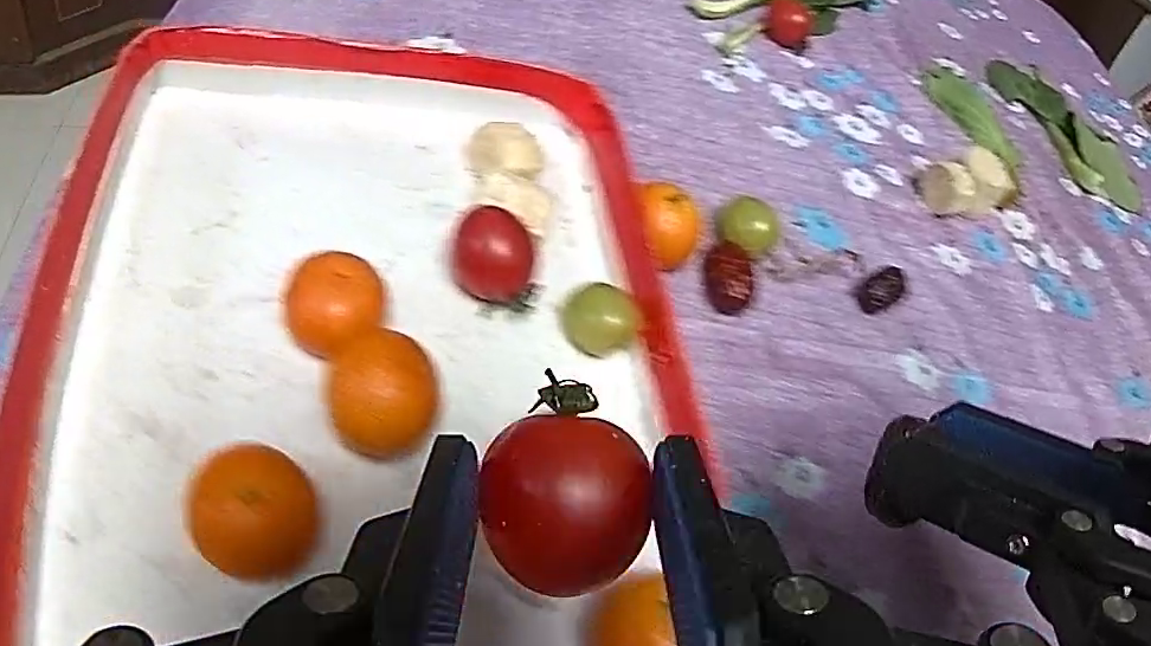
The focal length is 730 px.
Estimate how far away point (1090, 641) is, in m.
0.082
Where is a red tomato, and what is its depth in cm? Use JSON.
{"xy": [565, 519], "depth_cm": 11.5}
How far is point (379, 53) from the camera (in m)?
0.291
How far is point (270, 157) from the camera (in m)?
0.270
